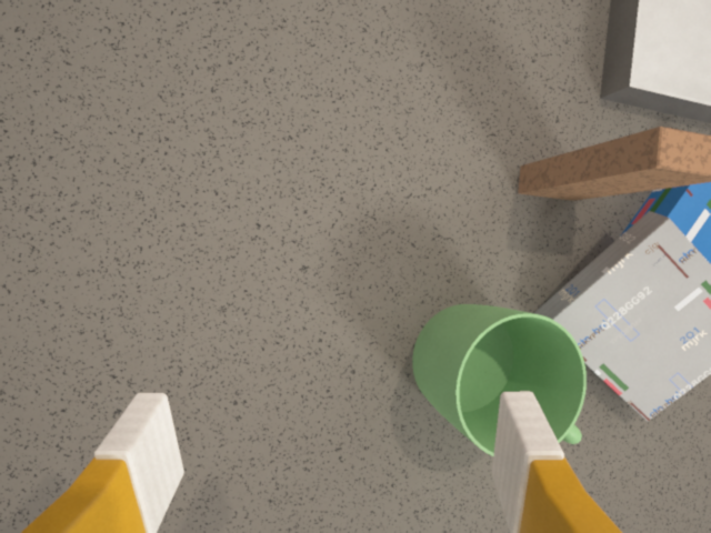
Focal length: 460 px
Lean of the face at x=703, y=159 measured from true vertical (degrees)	90°
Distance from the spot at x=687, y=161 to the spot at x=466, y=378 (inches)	7.0 inches
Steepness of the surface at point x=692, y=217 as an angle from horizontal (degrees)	0°
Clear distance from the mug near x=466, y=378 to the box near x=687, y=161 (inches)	3.2 inches
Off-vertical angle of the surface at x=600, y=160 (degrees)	0°
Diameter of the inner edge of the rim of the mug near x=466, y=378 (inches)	3.1 inches
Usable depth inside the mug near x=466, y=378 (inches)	2.6 inches
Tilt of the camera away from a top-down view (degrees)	15°
